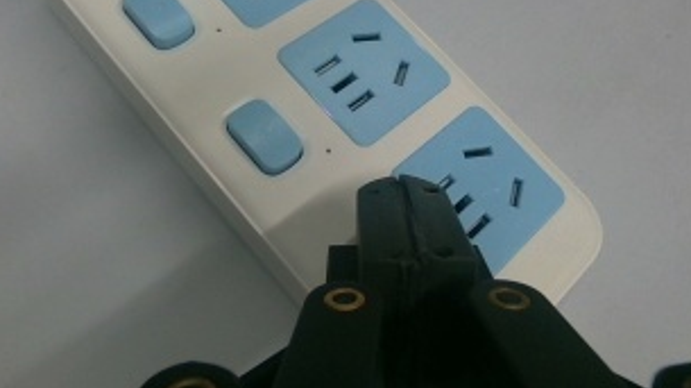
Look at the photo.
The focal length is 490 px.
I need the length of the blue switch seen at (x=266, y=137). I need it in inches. Probably 0.7 in.
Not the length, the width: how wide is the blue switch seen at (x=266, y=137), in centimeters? Around 1.1 cm across.
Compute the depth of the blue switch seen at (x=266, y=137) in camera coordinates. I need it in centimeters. 11.4 cm.
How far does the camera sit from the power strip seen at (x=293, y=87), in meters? Somewhere near 0.121 m.
